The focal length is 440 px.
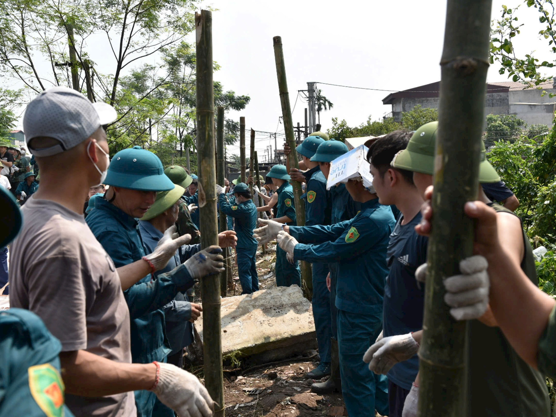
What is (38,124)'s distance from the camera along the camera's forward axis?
1.72 m

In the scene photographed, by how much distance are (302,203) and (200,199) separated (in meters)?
3.63

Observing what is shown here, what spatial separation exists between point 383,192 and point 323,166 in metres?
2.79

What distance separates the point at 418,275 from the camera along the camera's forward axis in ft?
5.02

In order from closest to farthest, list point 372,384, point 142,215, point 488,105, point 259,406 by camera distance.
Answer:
1. point 142,215
2. point 372,384
3. point 259,406
4. point 488,105

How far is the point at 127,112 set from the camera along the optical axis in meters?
12.0

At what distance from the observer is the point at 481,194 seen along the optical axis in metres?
1.68

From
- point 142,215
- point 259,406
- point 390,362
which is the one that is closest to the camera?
point 390,362

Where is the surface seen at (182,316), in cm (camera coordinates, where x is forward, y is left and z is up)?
(330, 72, -81)

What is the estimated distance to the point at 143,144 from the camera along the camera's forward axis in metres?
12.7

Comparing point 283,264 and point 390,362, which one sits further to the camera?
point 283,264

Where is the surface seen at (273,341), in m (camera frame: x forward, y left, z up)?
(5.43, 0.06, -1.63)

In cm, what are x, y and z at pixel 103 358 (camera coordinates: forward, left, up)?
(164, 65, -56)

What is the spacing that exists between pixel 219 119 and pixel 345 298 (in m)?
5.91

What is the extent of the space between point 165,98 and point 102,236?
1144 centimetres

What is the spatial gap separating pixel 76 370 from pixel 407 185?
202cm

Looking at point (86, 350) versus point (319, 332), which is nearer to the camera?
point (86, 350)

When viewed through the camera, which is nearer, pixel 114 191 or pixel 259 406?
pixel 114 191

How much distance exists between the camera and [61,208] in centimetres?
174

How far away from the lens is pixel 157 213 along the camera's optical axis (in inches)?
141

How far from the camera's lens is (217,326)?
2.69m

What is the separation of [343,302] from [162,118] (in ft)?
34.6

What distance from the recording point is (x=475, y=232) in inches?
45.8
